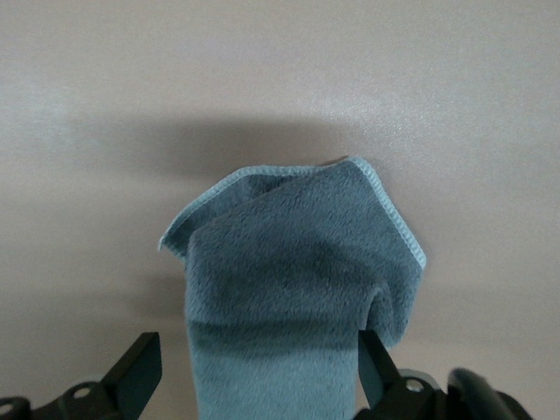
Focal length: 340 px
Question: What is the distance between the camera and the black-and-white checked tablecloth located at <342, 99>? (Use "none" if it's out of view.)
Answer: none

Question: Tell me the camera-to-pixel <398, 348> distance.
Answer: approx. 205 millimeters

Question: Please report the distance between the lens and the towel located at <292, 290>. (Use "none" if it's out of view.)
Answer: approx. 170 millimeters

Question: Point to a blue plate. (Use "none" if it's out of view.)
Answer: none

